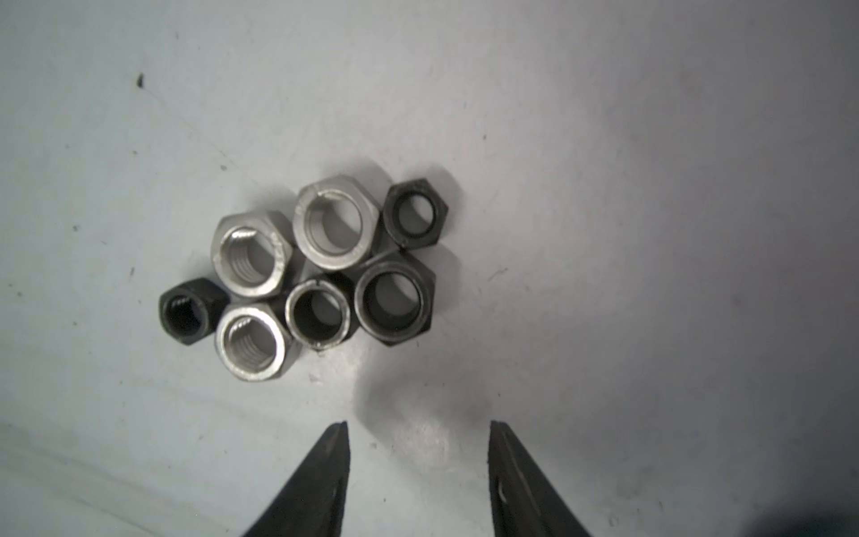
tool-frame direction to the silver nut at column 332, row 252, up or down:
Up.
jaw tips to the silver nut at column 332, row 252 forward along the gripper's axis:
1.9 centimetres.
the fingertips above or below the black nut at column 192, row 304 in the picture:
Below.
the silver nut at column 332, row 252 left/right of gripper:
Left.
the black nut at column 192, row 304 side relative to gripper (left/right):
Left.
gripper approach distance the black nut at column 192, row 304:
2.2 centimetres.
